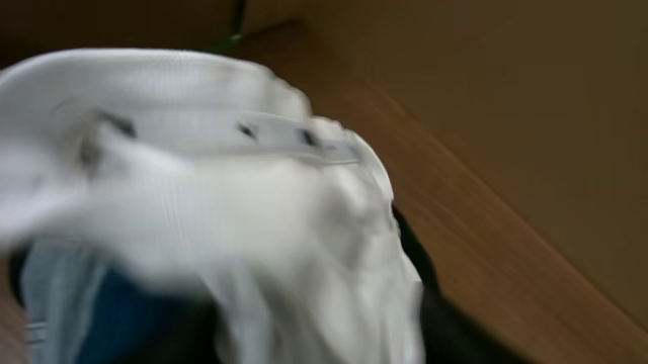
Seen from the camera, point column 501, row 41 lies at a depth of 14.1 inches.
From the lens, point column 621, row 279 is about 16.8 inches away.
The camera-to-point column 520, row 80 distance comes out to 14.4 inches.
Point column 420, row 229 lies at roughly 15.4 inches from the camera.
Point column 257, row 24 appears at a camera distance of 18.2 inches.
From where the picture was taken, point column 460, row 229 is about 16.3 inches away.
